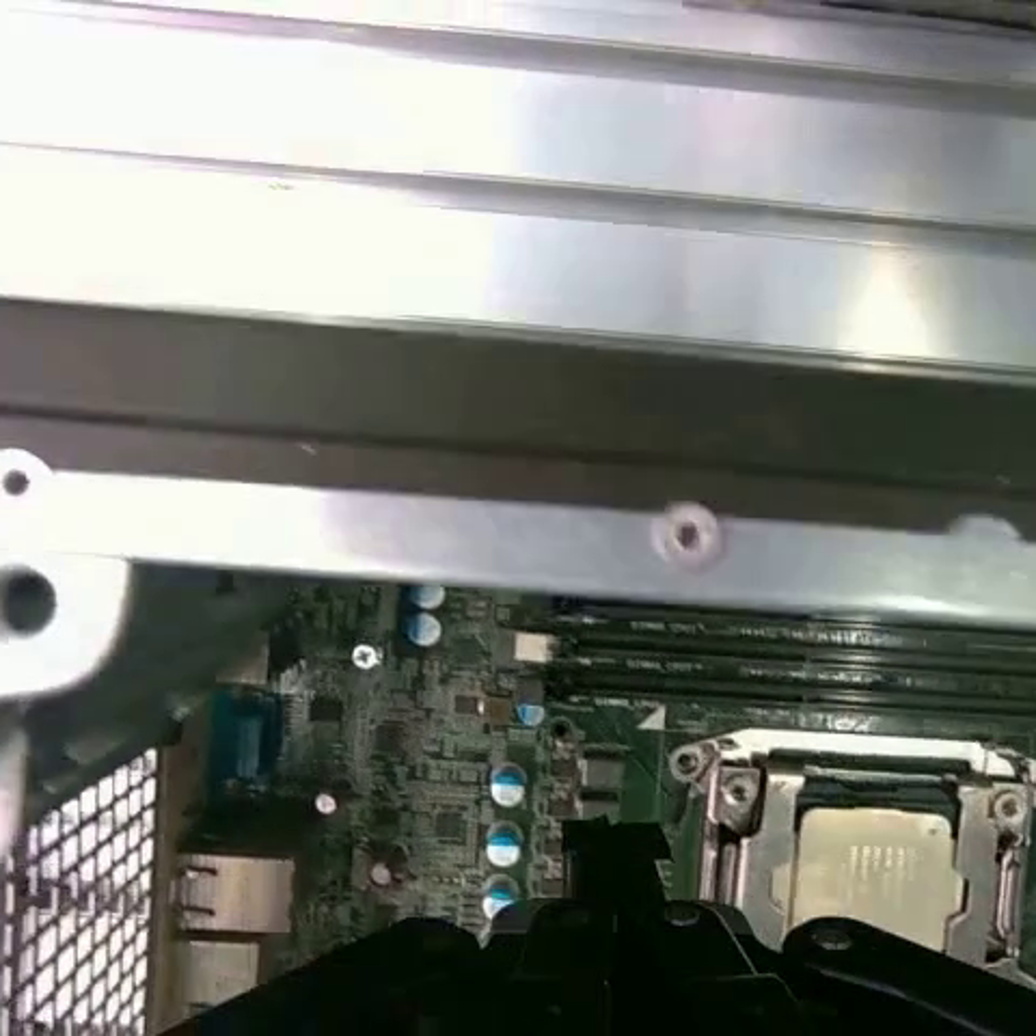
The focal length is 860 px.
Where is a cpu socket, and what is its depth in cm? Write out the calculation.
Pixel: (898, 836)
Endpoints: (702, 823), (1023, 866)
Size in pixels = sqrt((1023 - 702)**2 + (866 - 823)**2) = 324 px
True size ~ 8.4 cm
Depth = focal length * true size / size in pixels = 860 * 8.4 / 324 = 22.3 cm
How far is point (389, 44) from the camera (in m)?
0.22
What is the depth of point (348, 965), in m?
0.10
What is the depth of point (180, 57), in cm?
21.7
